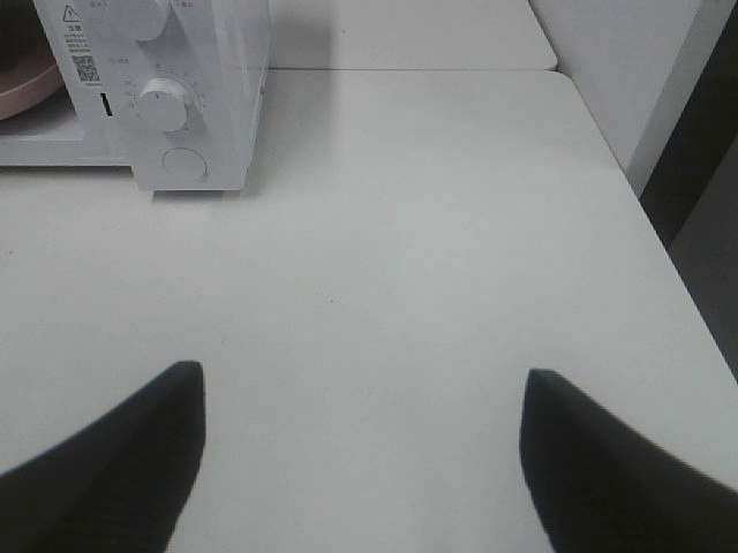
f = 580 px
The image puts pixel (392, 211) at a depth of 51 cm.
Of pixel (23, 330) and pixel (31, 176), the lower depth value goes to pixel (23, 330).
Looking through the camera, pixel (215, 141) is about 47 cm away.
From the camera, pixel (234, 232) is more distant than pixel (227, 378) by 10 cm.
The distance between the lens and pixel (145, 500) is 9 cm.
